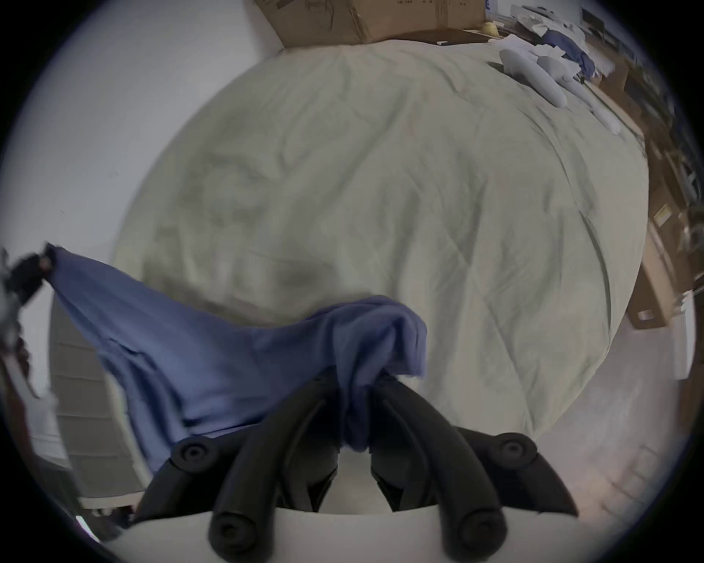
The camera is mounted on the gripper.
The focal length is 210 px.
Seen from the camera, which is farther off, the spot at (256,277) or the spot at (499,203)?
spot at (256,277)
is the spot at (271,239) behind the spot at (437,392) depth-wise
Reply YES or NO.
YES
How far from the camera would you say the spot at (448,274) is, in centimeters? Leave out the unit.
12.0
Find the distance between the spot at (479,202) and the camera. (Unit: centimeters) Leave out the unit.
12.4
How far from the camera would you say the spot at (453,325) is, in centimeters? Leave out the unit.
11.3
Find the real distance, not the image one, between the spot at (499,203) and the spot at (256,277). (Unit: centimeters) Leave out the unit.
19.6
The spot at (453,325) from the spot at (271,239), distance, in centimeters? Leave out the unit.
15.0
